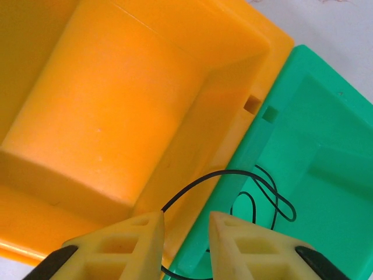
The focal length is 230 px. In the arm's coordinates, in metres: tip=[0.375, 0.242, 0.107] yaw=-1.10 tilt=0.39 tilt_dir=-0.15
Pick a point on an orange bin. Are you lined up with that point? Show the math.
Orange bin: at (88, 117)
Where the gripper would land: (182, 210)
Error right in the image ≈ -0.051 m
Error up in the image ≈ 0.038 m
Image right, in the arm's axes = (cos(yaw), sin(yaw)) = (cos(-1.10), sin(-1.10)) = (0.454, -0.891)
Image up, in the arm's axes = (-sin(yaw), cos(yaw)) = (0.891, 0.454)
Move = error right × image right + error up × image up = -0.051 × (0.454, -0.891) + 0.038 × (0.891, 0.454) = (0.011, 0.063) m
New position = tip + move = (0.375, 0.242) + (0.011, 0.063) = (0.386, 0.305) m
Distance to move = √(0.011² + 0.063²) = 0.064 m
Lined up (within 0.02 m)? 0.064 ≥ 0.02, so no
